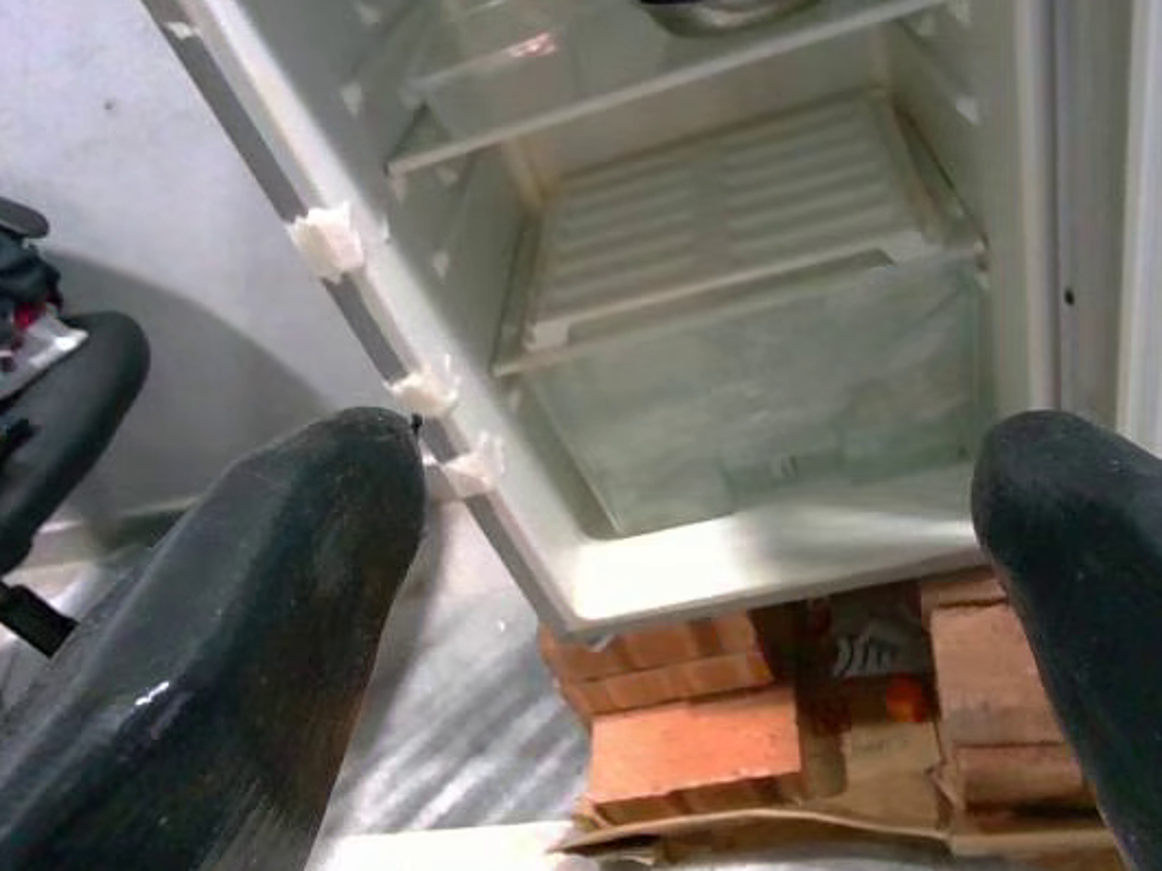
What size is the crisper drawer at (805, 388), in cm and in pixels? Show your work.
Real size ≈ 34.4 cm
Edges: (570, 448), (977, 346)
Size in the image = √((977 − 570)² + (448 − 346)²) = 420 px
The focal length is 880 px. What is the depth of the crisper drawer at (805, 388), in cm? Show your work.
Distance = focal length × real size ÷ size in the image = 880 × 34.4 ÷ 420 = 72.1 cm
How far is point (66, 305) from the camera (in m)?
1.109
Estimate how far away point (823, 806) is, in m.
0.829
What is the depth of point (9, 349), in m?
0.927
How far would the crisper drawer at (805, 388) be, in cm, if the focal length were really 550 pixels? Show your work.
Distance = focal length × real size ÷ size in the image = 550 × 34.4 ÷ 420 = 45.0 cm
